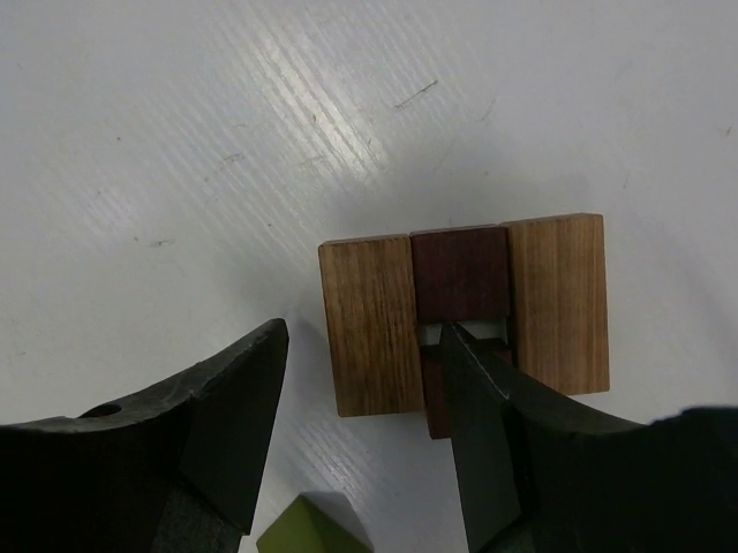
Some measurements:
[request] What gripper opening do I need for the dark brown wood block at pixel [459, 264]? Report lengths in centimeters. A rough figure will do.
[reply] 3cm
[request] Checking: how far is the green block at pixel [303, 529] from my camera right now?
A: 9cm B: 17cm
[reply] B
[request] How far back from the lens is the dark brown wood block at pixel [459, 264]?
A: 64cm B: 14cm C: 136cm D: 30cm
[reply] B
